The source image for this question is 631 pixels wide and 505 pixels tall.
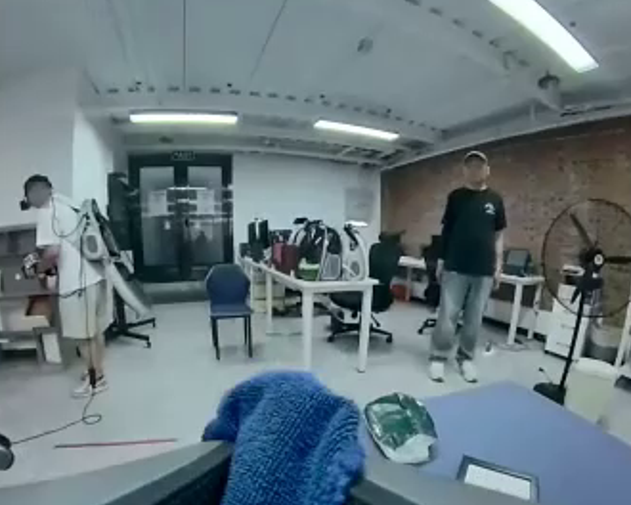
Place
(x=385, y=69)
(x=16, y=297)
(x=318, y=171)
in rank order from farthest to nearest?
1. (x=318, y=171)
2. (x=385, y=69)
3. (x=16, y=297)

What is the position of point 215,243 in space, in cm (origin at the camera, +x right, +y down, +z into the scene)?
(-182.0, -18.9, 510.0)

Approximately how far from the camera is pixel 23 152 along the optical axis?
6.158 feet

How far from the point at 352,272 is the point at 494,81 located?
2.752 m

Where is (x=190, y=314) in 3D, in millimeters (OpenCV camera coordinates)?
(-1778, 860, 3789)

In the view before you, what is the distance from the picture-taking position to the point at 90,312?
60.74 inches

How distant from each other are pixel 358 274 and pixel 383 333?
4.021 feet

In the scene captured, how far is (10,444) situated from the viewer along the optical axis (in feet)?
2.664

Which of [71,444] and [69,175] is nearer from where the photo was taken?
[71,444]

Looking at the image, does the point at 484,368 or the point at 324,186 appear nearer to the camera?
the point at 484,368

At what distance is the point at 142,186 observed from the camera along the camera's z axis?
452.7cm

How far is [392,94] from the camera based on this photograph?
348.0 centimetres

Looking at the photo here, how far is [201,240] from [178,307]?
1.382 metres

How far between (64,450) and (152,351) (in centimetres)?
150.8

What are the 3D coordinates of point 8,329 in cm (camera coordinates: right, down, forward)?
(-281.2, 60.7, 171.4)

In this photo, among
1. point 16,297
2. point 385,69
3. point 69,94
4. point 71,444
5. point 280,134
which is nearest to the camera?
point 71,444

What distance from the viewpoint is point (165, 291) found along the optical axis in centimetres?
482.3

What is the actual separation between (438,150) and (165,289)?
5268 mm

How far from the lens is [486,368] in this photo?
2.328 metres

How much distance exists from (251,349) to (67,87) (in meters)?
3.102

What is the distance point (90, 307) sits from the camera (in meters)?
1.545

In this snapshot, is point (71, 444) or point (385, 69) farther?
point (385, 69)

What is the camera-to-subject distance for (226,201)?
16.773 feet
